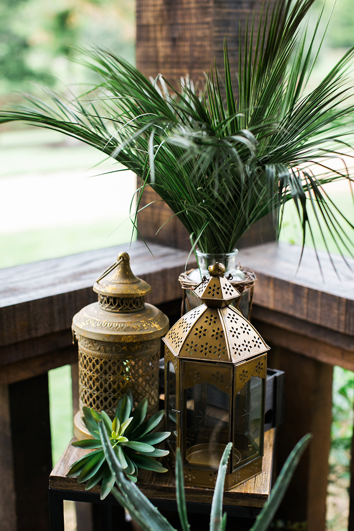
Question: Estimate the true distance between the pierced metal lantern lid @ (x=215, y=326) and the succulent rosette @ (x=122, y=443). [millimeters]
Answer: 192

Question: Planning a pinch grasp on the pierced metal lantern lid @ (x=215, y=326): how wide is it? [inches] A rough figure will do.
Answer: 5

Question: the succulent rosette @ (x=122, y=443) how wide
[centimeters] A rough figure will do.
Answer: 12

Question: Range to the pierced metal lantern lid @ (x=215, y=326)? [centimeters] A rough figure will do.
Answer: 95

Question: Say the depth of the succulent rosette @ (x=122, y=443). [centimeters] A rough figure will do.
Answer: 97

